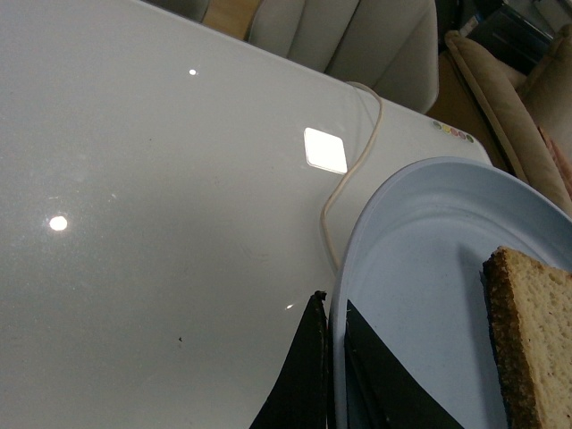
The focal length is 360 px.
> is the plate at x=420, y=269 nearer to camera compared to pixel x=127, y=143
Yes
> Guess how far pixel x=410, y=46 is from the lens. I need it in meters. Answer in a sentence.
Pixel x=410, y=46 is at a depth of 0.802 m.
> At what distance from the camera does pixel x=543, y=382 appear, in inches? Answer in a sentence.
The range from the camera to pixel x=543, y=382 is 4.5 in.
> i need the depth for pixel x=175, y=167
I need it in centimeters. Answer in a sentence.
The distance between the lens and pixel x=175, y=167 is 41.9 cm.
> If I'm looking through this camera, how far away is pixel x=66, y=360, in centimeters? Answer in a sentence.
Seen from the camera, pixel x=66, y=360 lies at a depth of 27.6 cm.
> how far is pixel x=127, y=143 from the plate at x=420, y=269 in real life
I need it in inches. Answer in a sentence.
Between the plate at x=420, y=269 and pixel x=127, y=143, the distance is 14.6 in.
